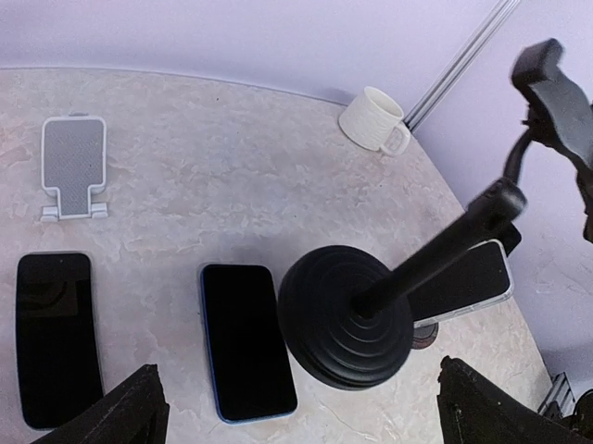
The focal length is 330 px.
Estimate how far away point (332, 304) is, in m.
0.217
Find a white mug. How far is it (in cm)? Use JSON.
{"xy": [373, 115], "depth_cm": 53.8}
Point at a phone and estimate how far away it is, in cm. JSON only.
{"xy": [250, 365], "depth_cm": 26.0}
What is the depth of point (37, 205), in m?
0.251
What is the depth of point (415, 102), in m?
0.775
